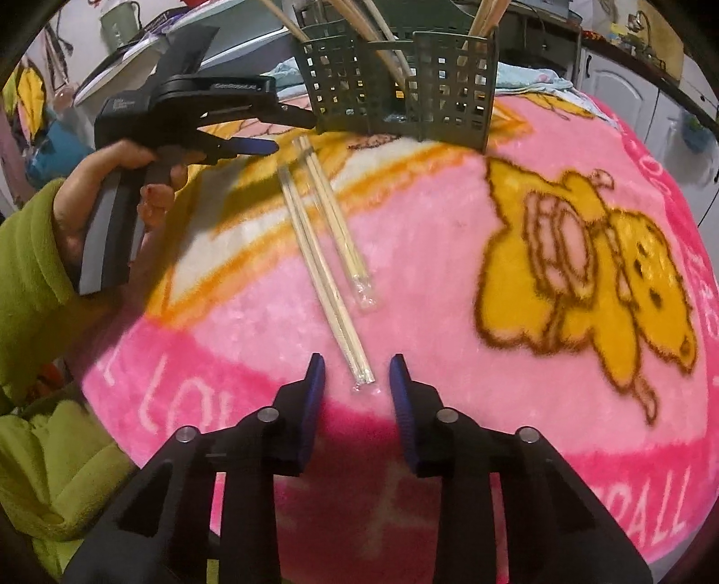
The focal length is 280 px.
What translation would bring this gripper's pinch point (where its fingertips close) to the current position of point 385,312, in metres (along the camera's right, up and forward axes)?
(0.013, 0.028, 0.007)

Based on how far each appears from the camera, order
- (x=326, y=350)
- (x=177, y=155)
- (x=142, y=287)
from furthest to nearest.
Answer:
(x=142, y=287) > (x=177, y=155) > (x=326, y=350)

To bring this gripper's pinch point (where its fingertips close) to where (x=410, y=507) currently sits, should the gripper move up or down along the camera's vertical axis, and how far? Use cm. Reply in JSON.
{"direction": "down", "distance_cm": 5.2}

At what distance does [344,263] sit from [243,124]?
0.332 metres

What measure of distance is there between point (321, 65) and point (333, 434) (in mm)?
279

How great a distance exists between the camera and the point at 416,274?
146 millimetres

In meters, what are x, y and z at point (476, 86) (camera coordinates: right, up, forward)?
(0.091, 0.160, 0.151)

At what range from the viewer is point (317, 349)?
132 mm

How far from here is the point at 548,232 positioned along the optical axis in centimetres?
14.7

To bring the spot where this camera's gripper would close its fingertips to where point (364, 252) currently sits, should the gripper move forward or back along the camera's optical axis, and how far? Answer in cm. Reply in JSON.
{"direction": "forward", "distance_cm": 2.9}

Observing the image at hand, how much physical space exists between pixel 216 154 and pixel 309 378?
0.224m

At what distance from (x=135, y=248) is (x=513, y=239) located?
25.3cm

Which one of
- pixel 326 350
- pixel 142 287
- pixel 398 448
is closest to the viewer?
pixel 398 448

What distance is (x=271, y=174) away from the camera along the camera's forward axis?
0.732 ft

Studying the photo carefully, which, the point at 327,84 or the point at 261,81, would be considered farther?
the point at 327,84

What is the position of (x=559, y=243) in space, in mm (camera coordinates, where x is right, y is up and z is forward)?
(131, 34, 141)

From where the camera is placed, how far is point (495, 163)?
0.188m

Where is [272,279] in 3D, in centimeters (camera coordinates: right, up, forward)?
(-5.0, 1.0, 16.0)

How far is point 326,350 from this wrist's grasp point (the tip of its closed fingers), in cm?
1.9

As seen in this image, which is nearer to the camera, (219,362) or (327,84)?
(219,362)

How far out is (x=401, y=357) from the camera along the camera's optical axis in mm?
117

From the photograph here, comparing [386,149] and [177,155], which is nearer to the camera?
[177,155]

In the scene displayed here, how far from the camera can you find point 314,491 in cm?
9.7

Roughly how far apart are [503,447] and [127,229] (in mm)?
231

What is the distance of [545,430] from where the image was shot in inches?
3.64

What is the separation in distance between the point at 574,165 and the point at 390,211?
0.641 feet

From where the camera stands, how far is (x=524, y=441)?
6.3 centimetres
